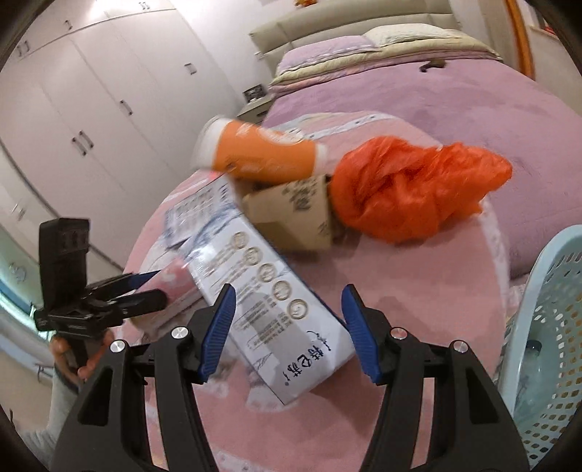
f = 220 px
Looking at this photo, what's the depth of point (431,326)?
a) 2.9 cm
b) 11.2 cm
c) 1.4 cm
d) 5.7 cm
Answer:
b
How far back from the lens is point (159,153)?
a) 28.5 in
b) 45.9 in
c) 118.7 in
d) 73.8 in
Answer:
b
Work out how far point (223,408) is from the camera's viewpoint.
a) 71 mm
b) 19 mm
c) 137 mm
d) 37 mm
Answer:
c
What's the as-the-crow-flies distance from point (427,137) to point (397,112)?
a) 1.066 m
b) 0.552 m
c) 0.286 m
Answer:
b
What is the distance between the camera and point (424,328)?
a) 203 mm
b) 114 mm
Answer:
b
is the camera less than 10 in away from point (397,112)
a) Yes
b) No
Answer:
b
